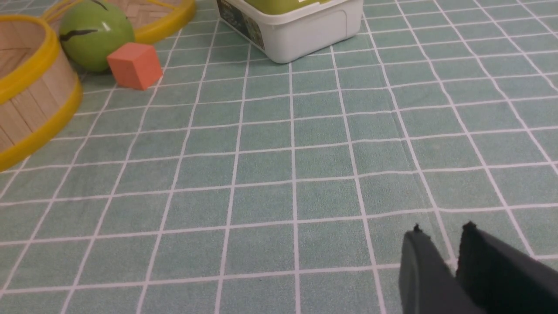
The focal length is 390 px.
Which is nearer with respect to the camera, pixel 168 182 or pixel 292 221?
pixel 292 221

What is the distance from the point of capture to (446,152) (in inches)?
12.56

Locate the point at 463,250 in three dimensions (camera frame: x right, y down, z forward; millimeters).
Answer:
(54, 26, 116)

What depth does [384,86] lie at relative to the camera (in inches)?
15.64

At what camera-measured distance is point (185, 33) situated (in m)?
0.534

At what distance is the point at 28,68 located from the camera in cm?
34.5

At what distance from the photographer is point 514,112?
0.346 m

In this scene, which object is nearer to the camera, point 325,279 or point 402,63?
point 325,279

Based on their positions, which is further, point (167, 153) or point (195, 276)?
point (167, 153)

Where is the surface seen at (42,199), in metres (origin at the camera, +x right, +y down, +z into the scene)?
(-0.199, 0.031, 0.333)

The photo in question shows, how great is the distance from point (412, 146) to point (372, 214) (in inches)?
3.20

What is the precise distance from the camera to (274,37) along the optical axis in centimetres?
41.6

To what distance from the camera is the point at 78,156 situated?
1.210ft

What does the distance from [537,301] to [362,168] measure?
23.8 cm

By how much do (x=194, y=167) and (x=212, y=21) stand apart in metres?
0.297

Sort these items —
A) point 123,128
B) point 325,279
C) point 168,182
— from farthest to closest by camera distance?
point 123,128
point 168,182
point 325,279

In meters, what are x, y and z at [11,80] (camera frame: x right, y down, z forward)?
(-0.225, -0.069, 0.333)

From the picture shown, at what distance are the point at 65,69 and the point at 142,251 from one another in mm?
224

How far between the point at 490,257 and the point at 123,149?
0.336m

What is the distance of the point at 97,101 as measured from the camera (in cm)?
43.5

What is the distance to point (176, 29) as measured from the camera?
0.535m

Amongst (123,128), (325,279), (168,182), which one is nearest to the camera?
(325,279)

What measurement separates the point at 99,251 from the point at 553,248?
0.999 ft
